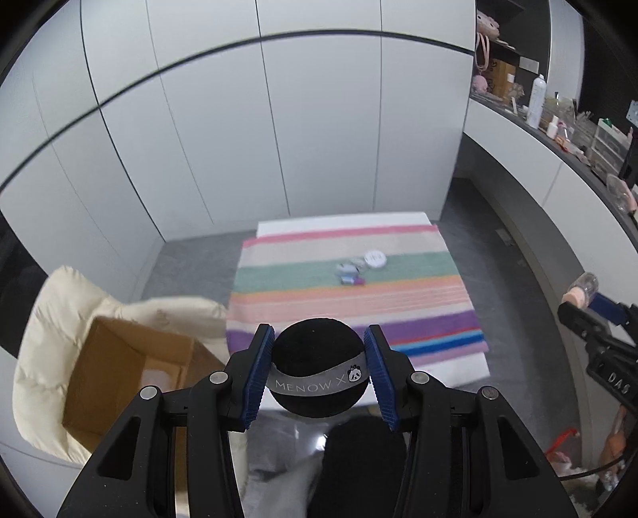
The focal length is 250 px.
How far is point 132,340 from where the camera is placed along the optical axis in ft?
1.376

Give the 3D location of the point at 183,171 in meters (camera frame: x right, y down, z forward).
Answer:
(-0.687, -0.503, 1.051)

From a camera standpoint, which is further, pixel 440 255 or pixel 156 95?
pixel 156 95

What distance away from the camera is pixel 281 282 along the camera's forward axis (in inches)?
23.51

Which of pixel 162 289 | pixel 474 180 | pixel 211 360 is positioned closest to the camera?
pixel 211 360

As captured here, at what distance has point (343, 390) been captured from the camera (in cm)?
10.0

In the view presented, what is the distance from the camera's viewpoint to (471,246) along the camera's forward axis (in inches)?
47.84

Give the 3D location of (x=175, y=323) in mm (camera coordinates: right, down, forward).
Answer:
(-338, 131, 507)

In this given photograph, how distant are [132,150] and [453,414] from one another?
1466mm

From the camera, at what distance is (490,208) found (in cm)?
143.7

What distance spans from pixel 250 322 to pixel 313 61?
95.3 cm

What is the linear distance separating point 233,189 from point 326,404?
1246mm

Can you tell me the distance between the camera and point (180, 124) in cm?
85.2

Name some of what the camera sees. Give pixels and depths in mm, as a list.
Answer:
- black puff (317, 359): 107 mm
- striped cloth (355, 303): 548 mm
- cardboard box (128, 371): 439 mm

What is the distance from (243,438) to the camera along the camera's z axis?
1.399 feet

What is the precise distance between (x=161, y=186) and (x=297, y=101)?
2.795 feet

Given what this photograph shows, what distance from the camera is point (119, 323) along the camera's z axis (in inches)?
14.01

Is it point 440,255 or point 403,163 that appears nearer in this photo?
point 440,255
